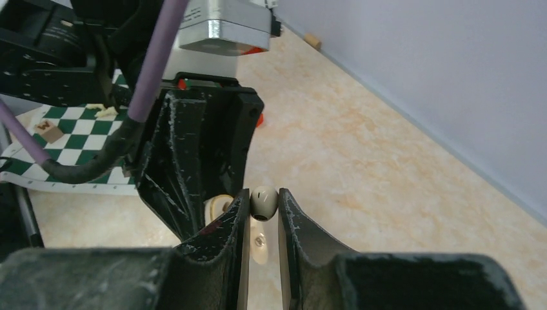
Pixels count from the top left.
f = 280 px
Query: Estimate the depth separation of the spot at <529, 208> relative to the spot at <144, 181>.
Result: Roughly 12.1 in
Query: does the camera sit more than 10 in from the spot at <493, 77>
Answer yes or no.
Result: Yes
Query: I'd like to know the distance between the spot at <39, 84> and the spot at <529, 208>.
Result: Roughly 29.2 in
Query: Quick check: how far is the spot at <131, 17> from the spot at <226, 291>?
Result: Roughly 8.1 in
